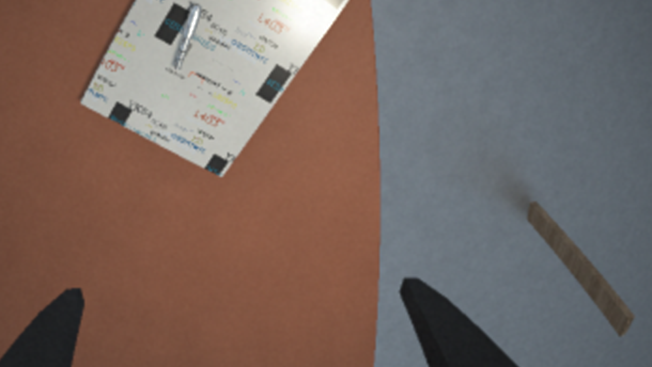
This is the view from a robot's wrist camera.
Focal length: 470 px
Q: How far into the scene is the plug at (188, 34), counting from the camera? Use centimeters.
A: 36.2
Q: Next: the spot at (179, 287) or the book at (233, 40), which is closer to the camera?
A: book at (233, 40)
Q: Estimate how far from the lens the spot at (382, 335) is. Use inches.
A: 86.1
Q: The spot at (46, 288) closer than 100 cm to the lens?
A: Yes
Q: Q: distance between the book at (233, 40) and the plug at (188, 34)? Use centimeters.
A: 4.0
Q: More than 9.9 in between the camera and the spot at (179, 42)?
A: Yes
